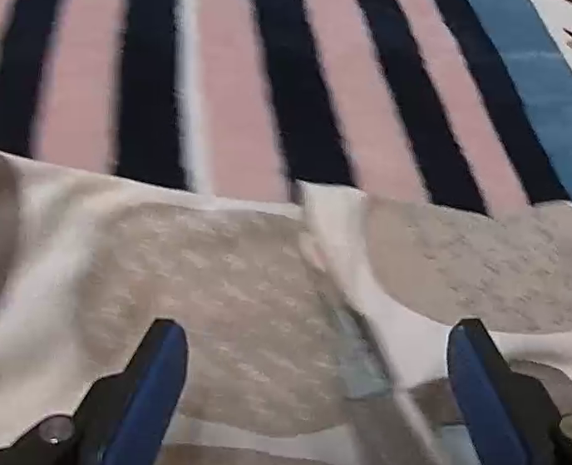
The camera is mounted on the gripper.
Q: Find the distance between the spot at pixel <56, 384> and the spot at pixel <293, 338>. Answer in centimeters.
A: 8.6cm
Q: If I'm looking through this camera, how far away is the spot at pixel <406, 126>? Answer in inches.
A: 10.3in
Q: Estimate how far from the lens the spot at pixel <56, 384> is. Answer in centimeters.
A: 14.7cm
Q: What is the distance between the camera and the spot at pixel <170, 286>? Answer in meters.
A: 0.183m
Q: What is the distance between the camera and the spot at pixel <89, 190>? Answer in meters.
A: 0.194m
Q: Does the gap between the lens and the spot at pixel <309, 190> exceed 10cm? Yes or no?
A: yes
